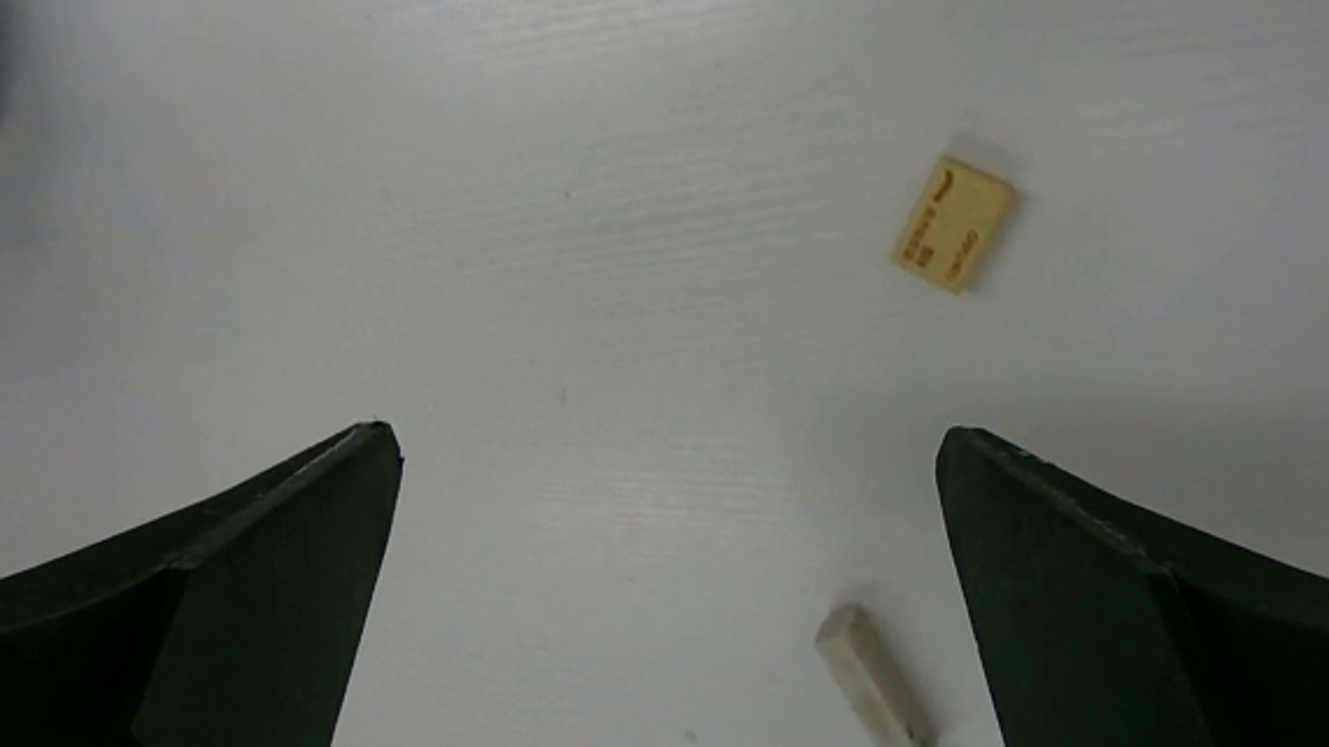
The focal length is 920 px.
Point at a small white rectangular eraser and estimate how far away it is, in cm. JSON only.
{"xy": [848, 641], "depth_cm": 28.5}
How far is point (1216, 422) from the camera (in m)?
0.246
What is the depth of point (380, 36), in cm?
30.5
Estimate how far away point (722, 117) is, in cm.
27.2
